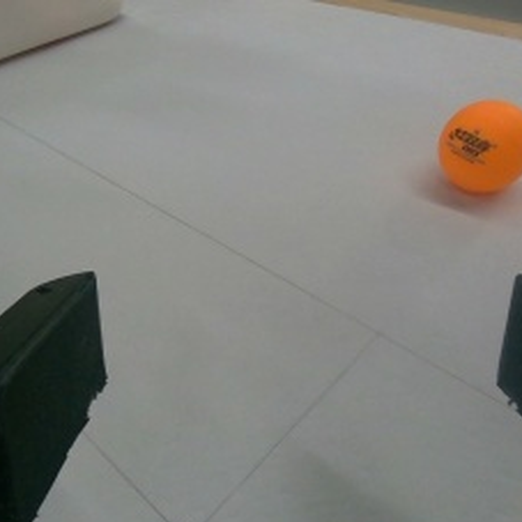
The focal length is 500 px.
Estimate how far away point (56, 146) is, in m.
0.291
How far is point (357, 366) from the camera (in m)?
0.169
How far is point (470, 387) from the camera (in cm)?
16.1
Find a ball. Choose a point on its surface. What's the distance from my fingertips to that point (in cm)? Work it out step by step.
Where the fingertips would meet: pixel (293, 304), depth ≈ 11.2 cm
Ball: pixel (486, 146), depth ≈ 20.8 cm
Ahead = object depth − fingertip depth = 20.8 − 11.2 = 9.6 cm
Right of the fingertips ≈ 8.8 cm
Down from the fingertips ≈ -6.1 cm
Total distance = √(ahead² + right² + down²) = √(9.6² + 8.8² + (-6.1)²) = 14.4 cm
